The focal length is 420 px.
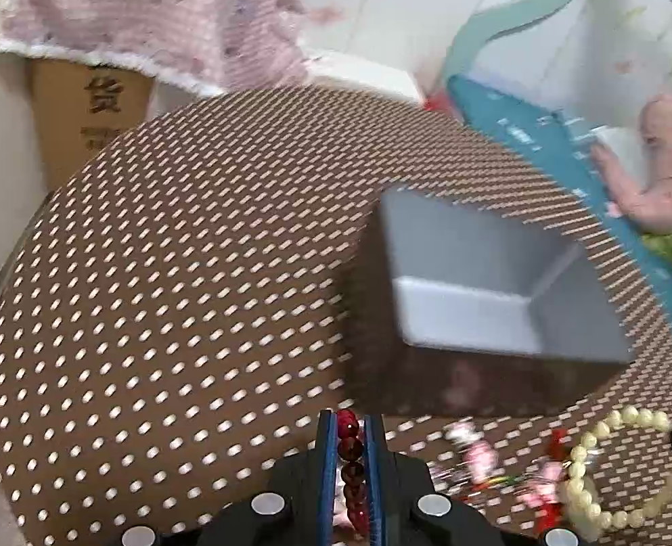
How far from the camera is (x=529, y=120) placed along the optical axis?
55.53 inches

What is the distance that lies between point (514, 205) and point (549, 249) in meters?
0.154

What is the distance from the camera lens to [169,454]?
0.163 meters

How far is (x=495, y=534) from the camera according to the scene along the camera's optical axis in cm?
6.1

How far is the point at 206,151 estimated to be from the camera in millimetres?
310

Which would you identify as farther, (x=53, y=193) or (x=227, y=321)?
(x=53, y=193)

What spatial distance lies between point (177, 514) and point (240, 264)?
0.146 metres

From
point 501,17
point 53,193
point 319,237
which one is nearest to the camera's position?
point 319,237

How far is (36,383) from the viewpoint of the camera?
0.532 feet

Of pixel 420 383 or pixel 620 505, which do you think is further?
pixel 620 505

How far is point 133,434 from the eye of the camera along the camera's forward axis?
6.44 inches

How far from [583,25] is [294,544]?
6.204 feet

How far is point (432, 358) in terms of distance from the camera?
0.158 metres

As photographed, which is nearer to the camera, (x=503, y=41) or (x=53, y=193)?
(x=53, y=193)

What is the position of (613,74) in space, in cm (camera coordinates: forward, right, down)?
(138.1, 119.4, -92.2)

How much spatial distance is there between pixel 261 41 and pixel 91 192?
1094mm

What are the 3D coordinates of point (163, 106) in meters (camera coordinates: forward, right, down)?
(0.833, -0.387, -0.384)

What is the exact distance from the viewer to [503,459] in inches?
7.90

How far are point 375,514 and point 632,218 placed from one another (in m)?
1.457

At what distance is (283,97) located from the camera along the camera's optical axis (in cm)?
39.8

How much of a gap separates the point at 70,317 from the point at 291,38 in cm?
125.4

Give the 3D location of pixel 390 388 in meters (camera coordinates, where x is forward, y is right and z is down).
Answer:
(0.177, 0.024, 0.051)

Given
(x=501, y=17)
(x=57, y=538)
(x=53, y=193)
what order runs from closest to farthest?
(x=57, y=538) → (x=53, y=193) → (x=501, y=17)
